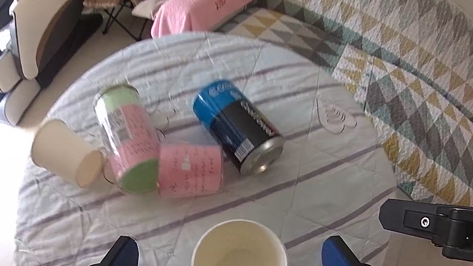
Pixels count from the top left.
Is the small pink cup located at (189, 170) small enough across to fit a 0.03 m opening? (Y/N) N
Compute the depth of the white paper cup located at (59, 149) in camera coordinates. It's 25.7 cm away.
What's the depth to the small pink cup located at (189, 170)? It's 25.0 cm away.
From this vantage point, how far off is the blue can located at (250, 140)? I'd say 26.0 cm.
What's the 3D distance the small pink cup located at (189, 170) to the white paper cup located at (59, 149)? It comes to 16.7 cm.
